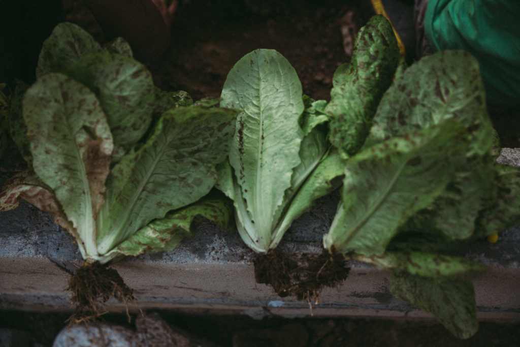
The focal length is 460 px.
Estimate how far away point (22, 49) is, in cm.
59.4
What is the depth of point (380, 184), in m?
0.402
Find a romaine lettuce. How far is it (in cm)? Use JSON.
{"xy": [273, 149], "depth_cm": 48.5}
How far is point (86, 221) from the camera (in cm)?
47.2
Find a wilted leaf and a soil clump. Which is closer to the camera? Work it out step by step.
Wilted leaf: pixel (69, 148), depth: about 43.9 cm
Soil clump: pixel (300, 273), depth: about 49.2 cm
Compare the depths: 43.9 < 49.2
Answer: wilted leaf
